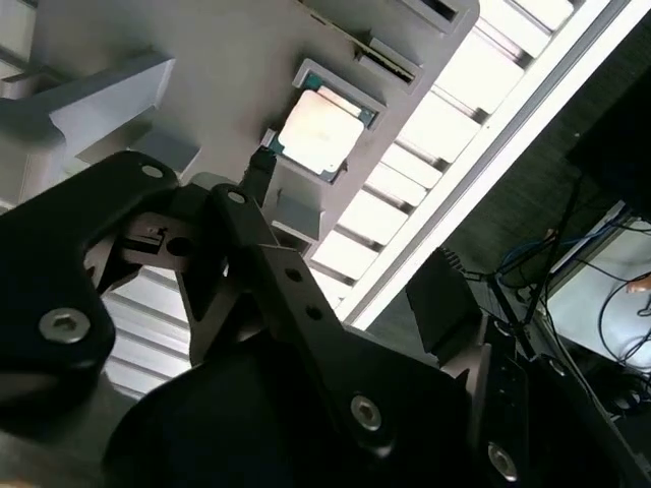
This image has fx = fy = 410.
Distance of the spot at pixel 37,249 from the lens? 6.7 centimetres
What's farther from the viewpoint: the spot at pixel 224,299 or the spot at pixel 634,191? The spot at pixel 634,191
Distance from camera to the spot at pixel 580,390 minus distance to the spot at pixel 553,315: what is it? -119.2 centimetres
